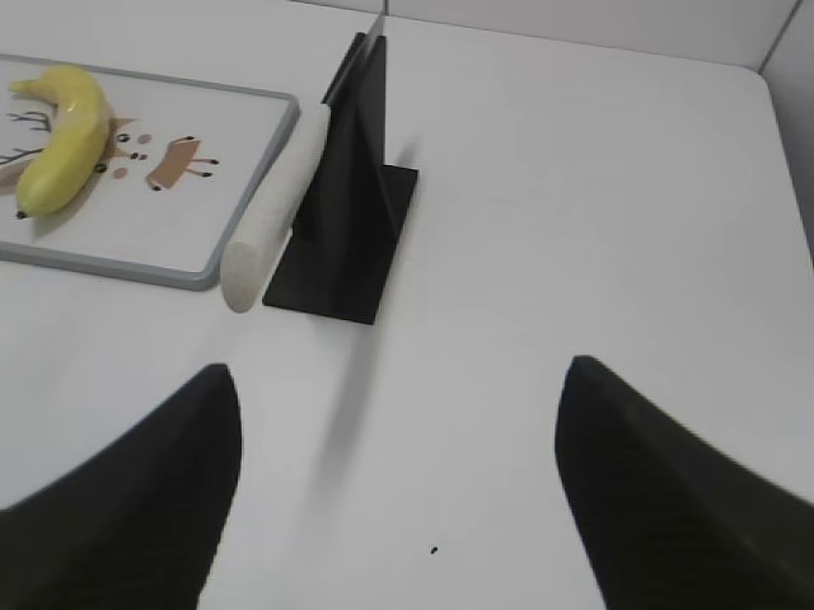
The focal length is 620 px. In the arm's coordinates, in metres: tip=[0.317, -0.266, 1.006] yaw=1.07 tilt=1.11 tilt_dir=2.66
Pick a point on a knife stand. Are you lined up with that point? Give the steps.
Knife stand: at (350, 191)
Going straight down, the gripper lands: below the picture
Gap right in the picture ~ -0.036 m
Gap up in the picture ~ 0.246 m
Picture right, in the arm's axes = (cos(yaw), sin(yaw)) = (cos(1.07), sin(1.07)) = (0.480, 0.877)
Picture up, in the arm's axes = (-sin(yaw), cos(yaw)) = (-0.877, 0.480)
Move = gap right * picture right + gap up * picture up = -0.036 * (0.480, 0.877) + 0.246 * (-0.877, 0.480) = (-0.233, 0.087) m
Goal = tip + move = (0.317, -0.266) + (-0.233, 0.087) = (0.084, -0.179) m
Distance to move = sqrt((-0.233)**2 + 0.087**2) = 0.249 m
Lined up (within 0.02 m)? 0.249 >= 0.02, so no
